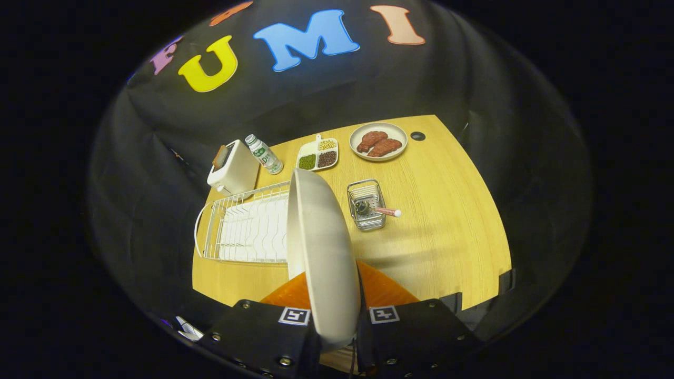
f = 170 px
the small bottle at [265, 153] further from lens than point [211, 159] no
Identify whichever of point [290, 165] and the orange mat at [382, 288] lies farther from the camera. point [290, 165]
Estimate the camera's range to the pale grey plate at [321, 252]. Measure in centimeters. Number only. 8.2
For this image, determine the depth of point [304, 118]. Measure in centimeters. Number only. 69.4
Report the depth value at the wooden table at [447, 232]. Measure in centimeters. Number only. 35.7
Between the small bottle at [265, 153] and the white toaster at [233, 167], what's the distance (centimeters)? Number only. 12.8
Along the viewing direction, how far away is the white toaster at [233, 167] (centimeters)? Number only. 51.1
